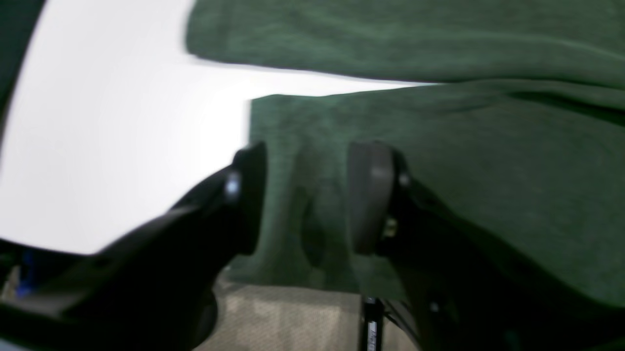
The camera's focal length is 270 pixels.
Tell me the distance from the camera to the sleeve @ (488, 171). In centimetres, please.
Somewhere near 14.5 cm.

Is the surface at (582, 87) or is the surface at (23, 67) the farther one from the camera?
The more distant is the surface at (23, 67).

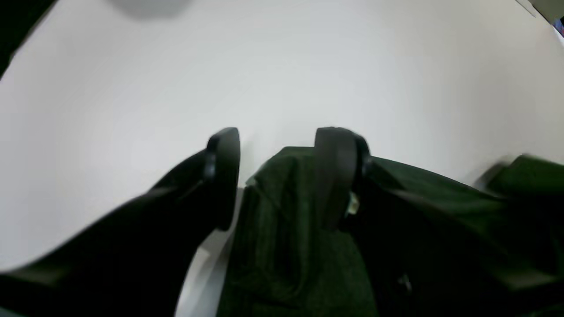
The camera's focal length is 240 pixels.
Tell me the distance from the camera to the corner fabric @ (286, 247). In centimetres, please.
Somewhere near 16.6 cm.

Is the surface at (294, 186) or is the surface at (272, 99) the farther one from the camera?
The more distant is the surface at (272, 99).

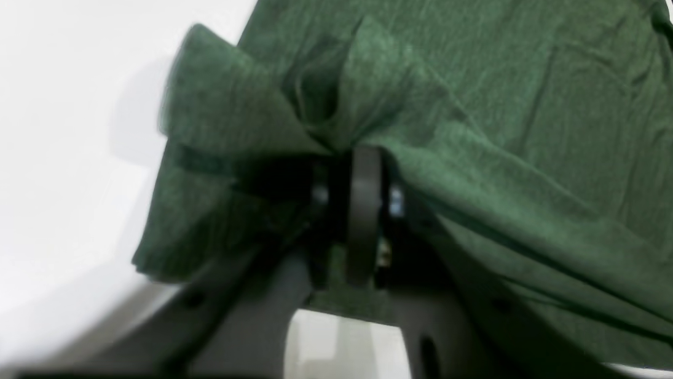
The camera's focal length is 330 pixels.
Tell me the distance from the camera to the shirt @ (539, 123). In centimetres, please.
Somewhere near 20.7 cm.

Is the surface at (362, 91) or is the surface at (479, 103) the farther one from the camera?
The more distant is the surface at (479, 103).

